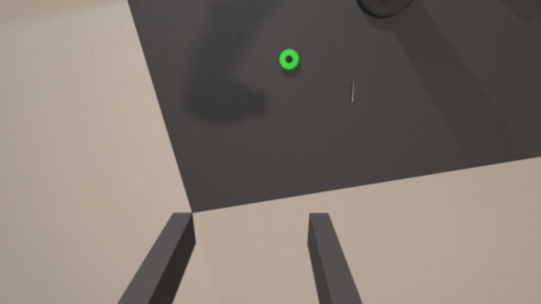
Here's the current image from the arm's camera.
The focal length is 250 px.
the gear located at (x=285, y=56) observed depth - 0.40 m
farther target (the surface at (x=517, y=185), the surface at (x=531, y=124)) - The surface at (x=517, y=185)
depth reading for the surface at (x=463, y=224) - 1.36 m
